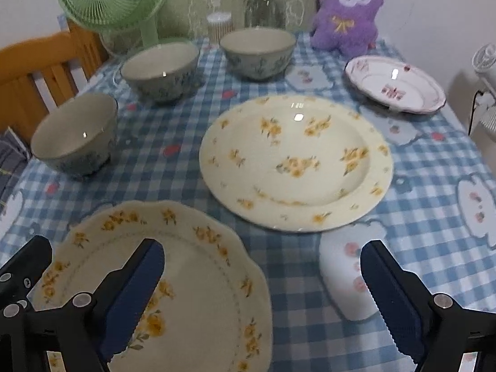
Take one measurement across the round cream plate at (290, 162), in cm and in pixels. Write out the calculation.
Actual size ≈ 20.1 cm
Edge pixels: (199, 163), (392, 163)
Size in the image = 392 - 199 = 193 px
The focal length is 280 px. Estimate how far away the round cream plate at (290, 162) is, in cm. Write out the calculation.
Depth = focal length × actual size / size in the image = 280 × 20.1 / 193 = 29.2 cm
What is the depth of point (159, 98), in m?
0.381
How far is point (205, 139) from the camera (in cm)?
30.1
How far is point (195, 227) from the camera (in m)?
0.231
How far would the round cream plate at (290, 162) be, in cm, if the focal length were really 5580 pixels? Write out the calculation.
Depth = focal length × actual size / size in the image = 5580 × 20.1 / 193 = 581.1 cm
